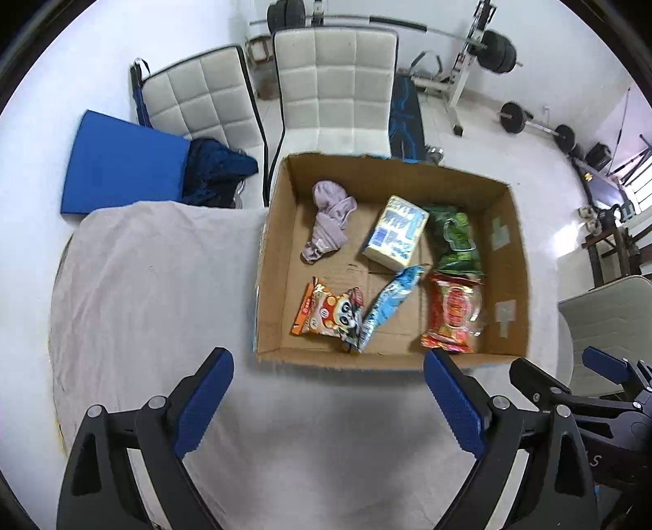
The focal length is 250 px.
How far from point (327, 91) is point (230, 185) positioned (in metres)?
0.46

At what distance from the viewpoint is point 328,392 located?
32.0cm

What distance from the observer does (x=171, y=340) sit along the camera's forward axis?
34.0 cm

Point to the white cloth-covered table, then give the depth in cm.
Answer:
(153, 286), 36.7 cm

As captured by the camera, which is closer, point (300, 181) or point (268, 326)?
point (268, 326)

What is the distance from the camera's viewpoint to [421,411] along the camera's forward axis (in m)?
0.30

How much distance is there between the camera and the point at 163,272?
1.231ft

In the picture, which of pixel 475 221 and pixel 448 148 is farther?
pixel 448 148

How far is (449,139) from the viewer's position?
138.4 cm

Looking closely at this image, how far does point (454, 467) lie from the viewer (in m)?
0.27

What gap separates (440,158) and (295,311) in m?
1.30

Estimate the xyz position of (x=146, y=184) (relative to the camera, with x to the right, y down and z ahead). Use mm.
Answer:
(-535, -246, 588)

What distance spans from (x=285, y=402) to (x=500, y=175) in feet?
5.75

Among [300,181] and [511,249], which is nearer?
[511,249]

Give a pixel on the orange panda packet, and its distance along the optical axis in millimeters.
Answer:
[327,313], 304 millimeters

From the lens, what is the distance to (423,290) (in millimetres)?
350

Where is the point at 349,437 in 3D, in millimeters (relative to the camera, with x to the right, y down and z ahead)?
(32, 242, 296)

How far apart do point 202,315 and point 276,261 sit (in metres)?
0.16

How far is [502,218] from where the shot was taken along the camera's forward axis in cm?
30.6

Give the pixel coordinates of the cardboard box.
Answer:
(506,245)
